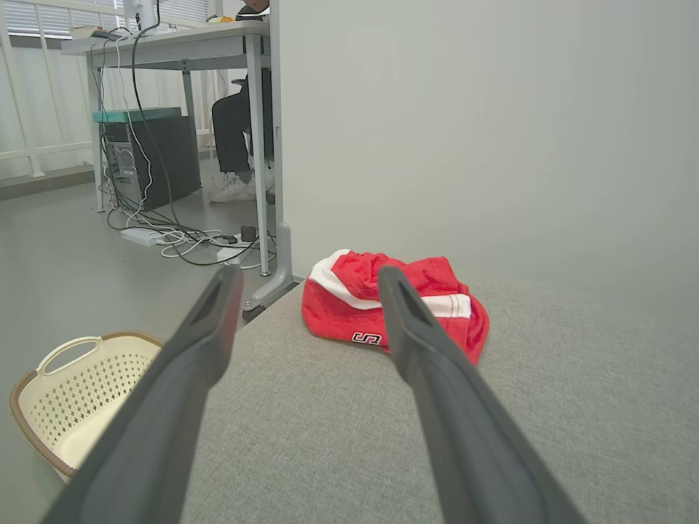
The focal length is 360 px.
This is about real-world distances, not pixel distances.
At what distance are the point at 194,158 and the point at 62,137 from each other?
1.103 metres

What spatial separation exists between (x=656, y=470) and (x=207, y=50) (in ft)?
4.621

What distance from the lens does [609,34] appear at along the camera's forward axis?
1.893 feet

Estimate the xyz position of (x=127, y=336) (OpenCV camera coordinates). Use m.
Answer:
(-0.442, 0.151, 0.681)

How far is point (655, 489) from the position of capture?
8.88 inches

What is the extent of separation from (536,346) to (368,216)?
595mm

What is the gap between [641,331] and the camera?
0.381m

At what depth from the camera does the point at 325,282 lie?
364 millimetres

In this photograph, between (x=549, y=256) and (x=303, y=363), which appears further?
(x=549, y=256)

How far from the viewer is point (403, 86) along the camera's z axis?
0.747m

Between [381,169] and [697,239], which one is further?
[381,169]

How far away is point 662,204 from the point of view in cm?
63.0

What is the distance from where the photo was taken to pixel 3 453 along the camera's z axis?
637mm

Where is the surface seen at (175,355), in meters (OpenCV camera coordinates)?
(-0.036, 0.020, 0.072)

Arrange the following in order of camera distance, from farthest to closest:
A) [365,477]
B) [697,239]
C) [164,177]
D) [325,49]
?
[164,177]
[325,49]
[697,239]
[365,477]

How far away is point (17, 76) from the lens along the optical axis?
1.936 meters

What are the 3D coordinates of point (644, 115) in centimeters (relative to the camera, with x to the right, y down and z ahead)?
(48.2, -24.1, 59.6)

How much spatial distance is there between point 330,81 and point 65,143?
2443mm

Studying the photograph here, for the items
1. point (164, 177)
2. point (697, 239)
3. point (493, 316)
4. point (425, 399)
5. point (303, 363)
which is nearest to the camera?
point (425, 399)

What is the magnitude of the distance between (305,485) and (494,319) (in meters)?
0.257

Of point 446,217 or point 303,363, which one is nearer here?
point 303,363

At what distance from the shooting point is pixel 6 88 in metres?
1.911

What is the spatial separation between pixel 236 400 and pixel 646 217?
2.410 feet
